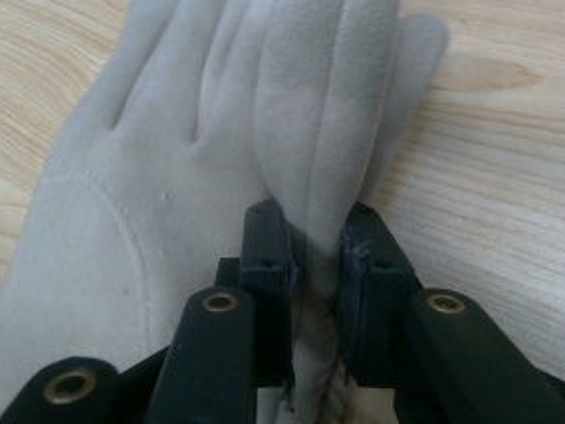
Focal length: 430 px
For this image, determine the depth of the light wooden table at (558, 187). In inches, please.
4.5
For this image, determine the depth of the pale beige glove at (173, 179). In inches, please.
4.8
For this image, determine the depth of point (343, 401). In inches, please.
3.6
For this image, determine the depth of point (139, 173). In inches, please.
5.0
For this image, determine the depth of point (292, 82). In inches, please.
4.0
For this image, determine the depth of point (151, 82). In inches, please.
5.8
